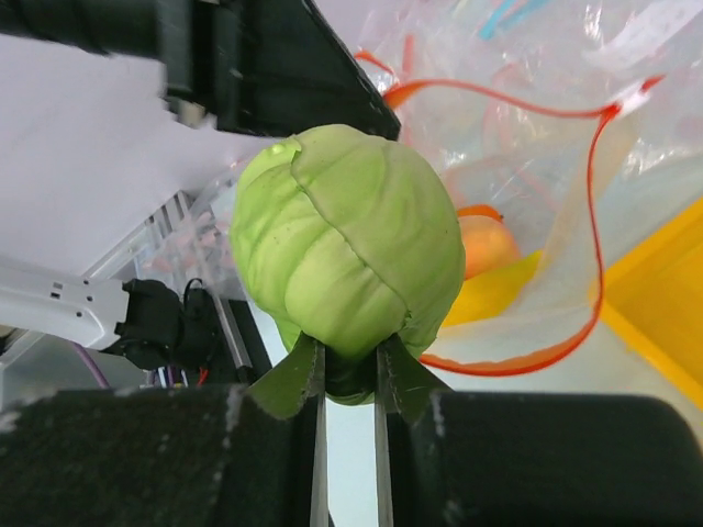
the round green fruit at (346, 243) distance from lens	12.4 cm
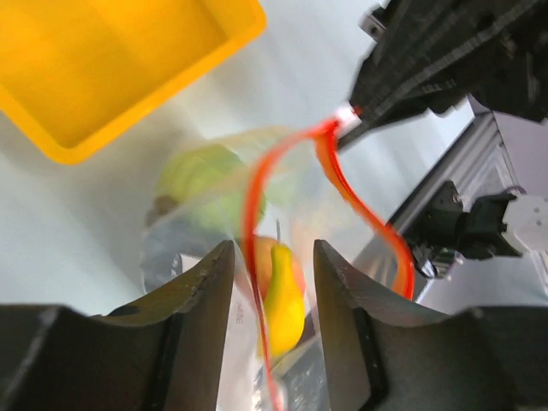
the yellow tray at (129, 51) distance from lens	33.4 cm
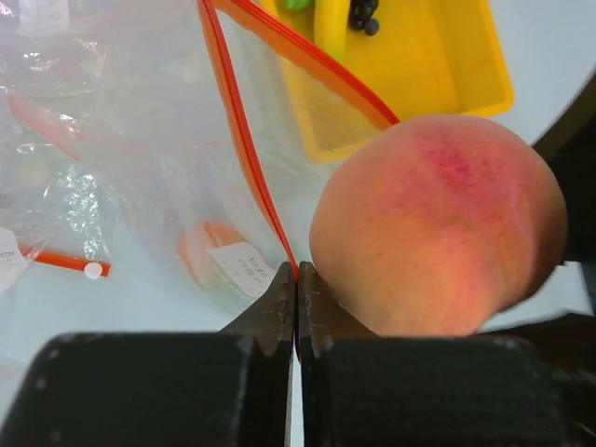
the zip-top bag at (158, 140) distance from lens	38.6 cm
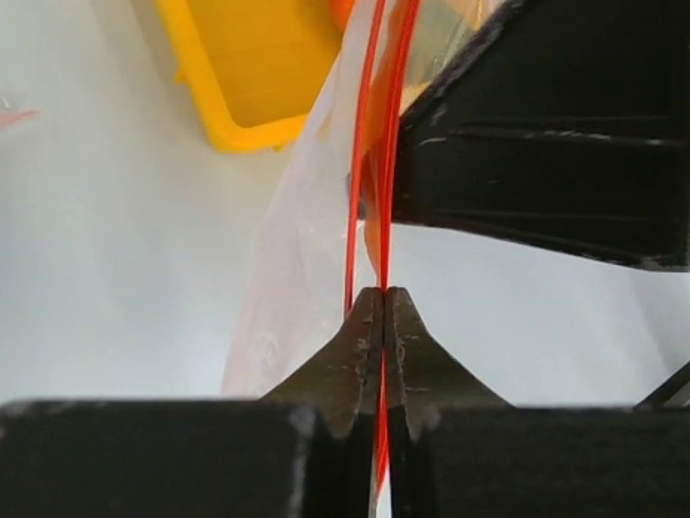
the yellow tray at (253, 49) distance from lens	39.7 cm
